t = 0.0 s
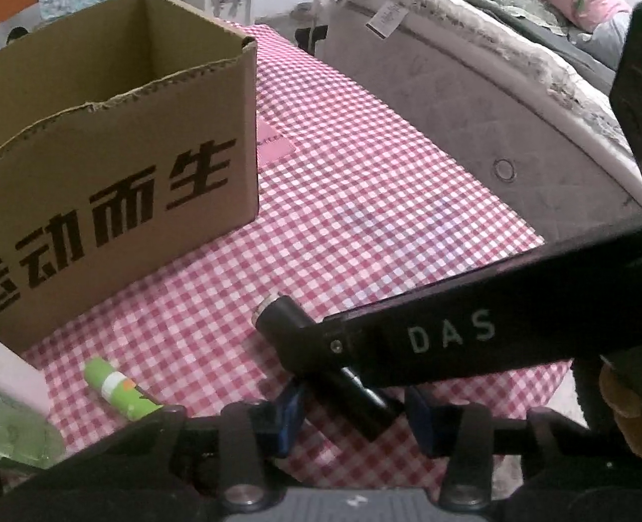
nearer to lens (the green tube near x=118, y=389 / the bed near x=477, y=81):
The green tube.
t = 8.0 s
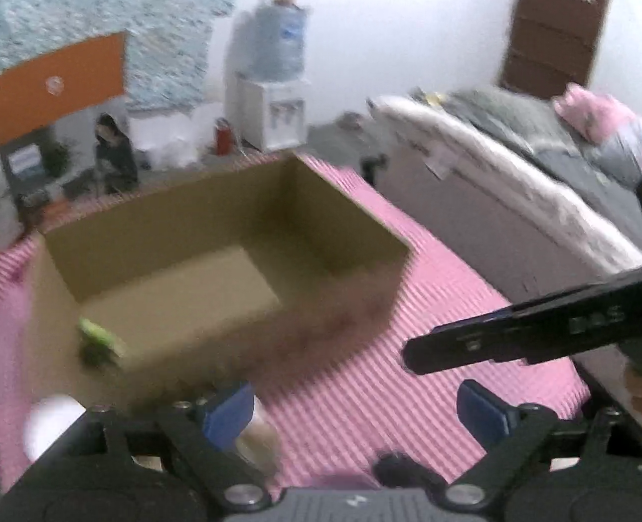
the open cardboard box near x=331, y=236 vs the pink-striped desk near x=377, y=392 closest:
The pink-striped desk.
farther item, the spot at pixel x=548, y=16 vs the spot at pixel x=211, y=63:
The spot at pixel x=548, y=16.
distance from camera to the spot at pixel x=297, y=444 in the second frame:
28.5 centimetres.
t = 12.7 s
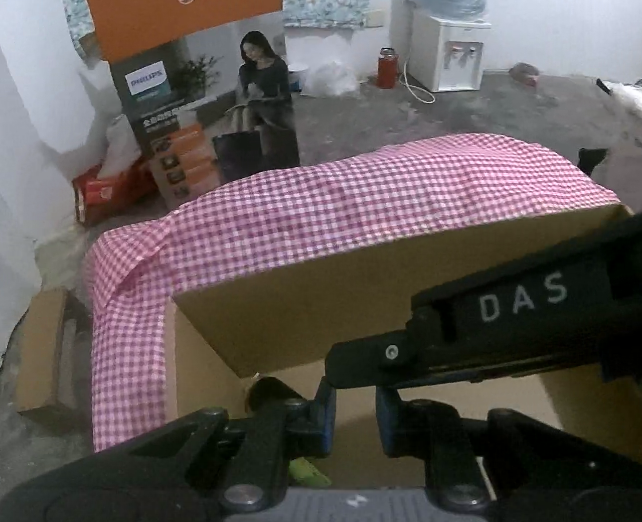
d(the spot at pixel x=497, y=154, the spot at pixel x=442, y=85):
134.0 centimetres.
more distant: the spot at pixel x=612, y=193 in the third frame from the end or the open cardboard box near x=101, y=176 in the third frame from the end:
The spot at pixel x=612, y=193 in the third frame from the end.
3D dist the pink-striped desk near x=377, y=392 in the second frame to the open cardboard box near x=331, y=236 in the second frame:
17.1 centimetres.
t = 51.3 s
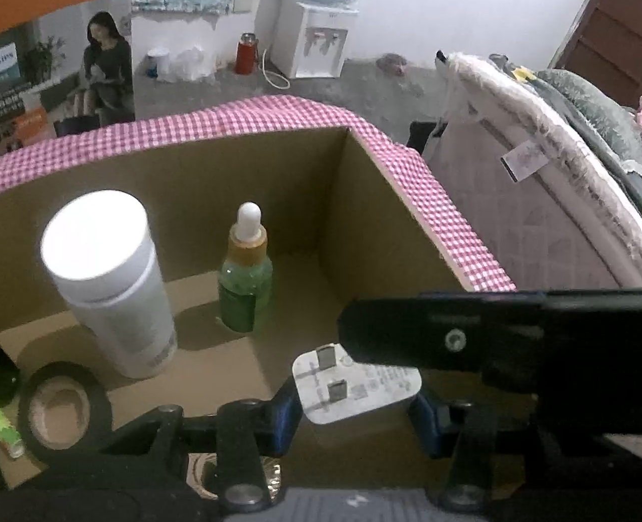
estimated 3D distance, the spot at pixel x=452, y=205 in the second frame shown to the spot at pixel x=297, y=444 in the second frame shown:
64.4 centimetres.
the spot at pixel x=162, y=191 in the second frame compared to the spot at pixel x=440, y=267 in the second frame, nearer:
The spot at pixel x=162, y=191 in the second frame.
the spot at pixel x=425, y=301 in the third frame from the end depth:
42.0 centimetres.
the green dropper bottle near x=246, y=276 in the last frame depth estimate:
20.3 centimetres.
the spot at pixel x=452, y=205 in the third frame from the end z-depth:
77.8 centimetres.
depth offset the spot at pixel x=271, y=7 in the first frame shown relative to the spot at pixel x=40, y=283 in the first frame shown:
158.4 centimetres.
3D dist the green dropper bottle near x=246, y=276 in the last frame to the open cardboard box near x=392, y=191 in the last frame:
9.1 centimetres.
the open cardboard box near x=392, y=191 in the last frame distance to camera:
19.4 centimetres.
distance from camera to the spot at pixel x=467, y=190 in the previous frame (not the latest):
37.3 centimetres.
